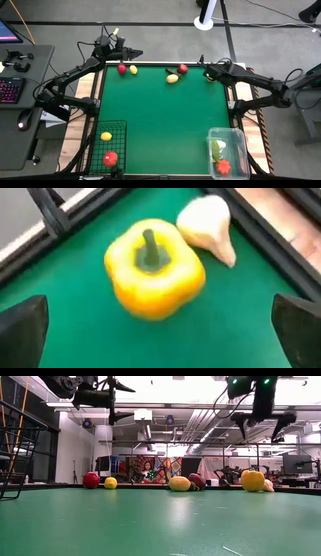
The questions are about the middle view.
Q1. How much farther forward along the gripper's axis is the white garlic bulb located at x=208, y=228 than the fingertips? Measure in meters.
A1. 0.167 m

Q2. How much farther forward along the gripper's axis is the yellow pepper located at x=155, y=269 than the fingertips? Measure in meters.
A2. 0.119 m

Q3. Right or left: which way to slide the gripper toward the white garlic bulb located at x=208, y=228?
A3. right

